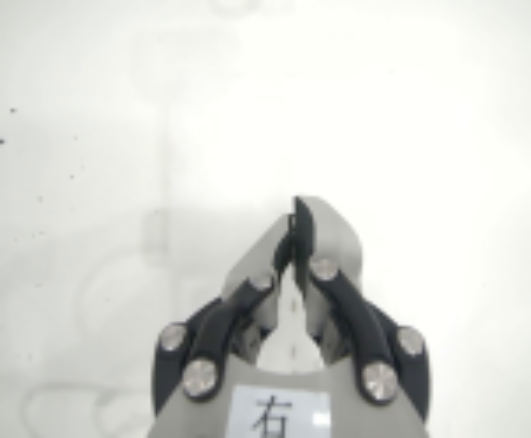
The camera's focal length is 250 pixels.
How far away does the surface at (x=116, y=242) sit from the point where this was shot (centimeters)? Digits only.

17.6

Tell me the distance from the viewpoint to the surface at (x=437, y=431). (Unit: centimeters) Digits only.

16.9

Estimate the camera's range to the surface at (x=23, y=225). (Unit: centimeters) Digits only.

17.7

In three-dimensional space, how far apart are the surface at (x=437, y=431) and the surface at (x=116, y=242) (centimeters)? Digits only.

28.2

